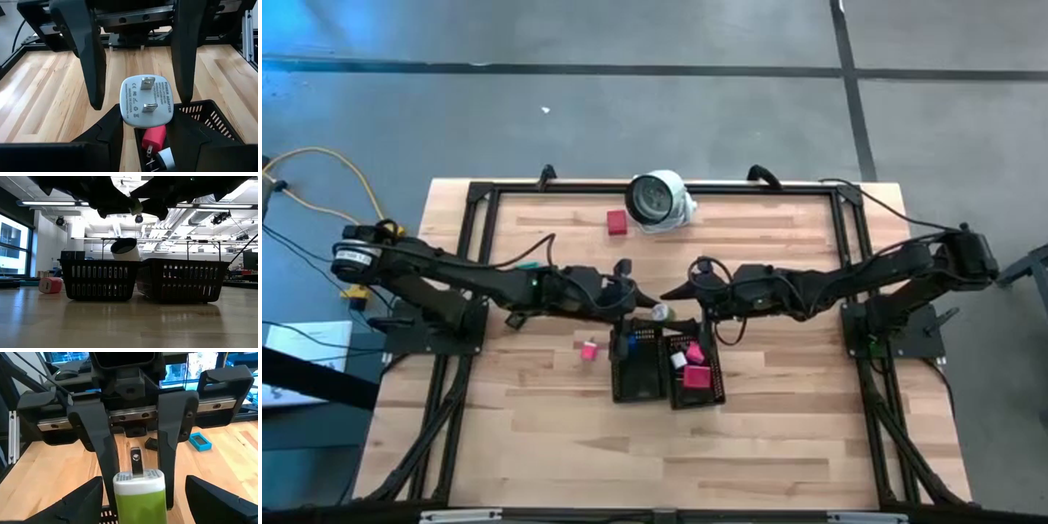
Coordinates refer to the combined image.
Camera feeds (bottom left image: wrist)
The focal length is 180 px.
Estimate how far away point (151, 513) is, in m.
0.091
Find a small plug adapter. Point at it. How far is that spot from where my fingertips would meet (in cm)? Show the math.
Where the fingertips would meet: pixel (148, 482), depth ≈ 10.9 cm
Small plug adapter: pixel (139, 504), depth ≈ 9.0 cm
Ahead = object depth − fingertip depth = 9.0 − 10.9 = -1.9 cm
Right of the fingertips ≈ -0.6 cm
Down from the fingertips ≈ 0.8 cm
Straight-line distance = √(ahead² + right² + down²) = √((-1.9)² + (-0.6)² + 0.8²) = 2.1 cm
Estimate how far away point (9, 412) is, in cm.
50.8
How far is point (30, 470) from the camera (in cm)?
45.2
